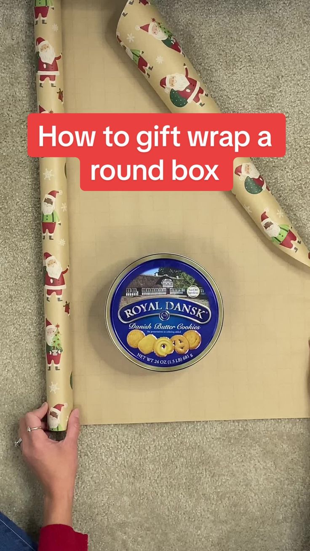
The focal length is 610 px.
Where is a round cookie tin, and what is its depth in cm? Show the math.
Pixel: (164, 312)
Endpoints: (107, 321), (222, 303)
Apparent size = sqrt((222 - 107)^2 + (321 - 303)^2) = 116 px
Actual size ≈ 19.3 cm
Depth = focal length * actual size / apparent size = 610 * 19.3 / 116 = 101.5 cm
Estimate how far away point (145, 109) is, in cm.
108.3
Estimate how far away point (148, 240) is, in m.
1.087
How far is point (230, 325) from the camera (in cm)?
108.7
